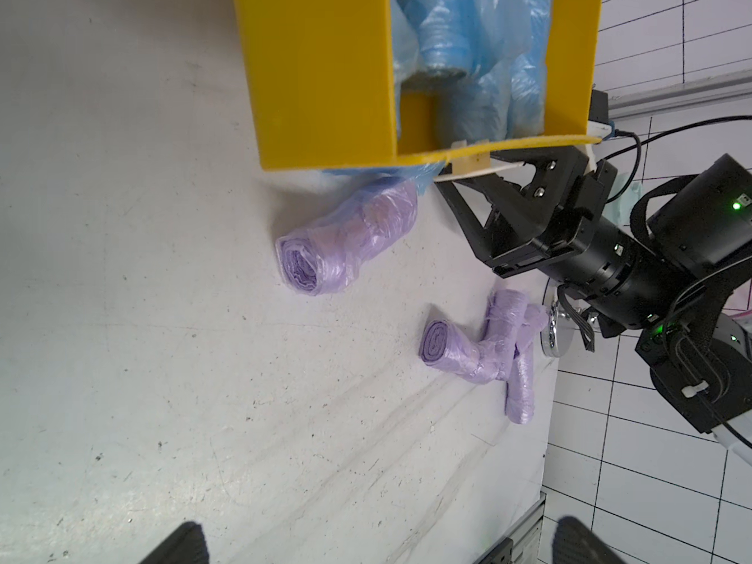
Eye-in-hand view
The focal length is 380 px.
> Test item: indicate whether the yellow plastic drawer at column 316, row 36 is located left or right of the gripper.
Left
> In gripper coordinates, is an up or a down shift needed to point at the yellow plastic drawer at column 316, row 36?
Up
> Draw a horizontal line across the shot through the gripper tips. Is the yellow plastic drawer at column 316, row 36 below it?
No
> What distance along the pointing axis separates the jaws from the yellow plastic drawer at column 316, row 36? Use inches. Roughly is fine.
Roughly 2 inches
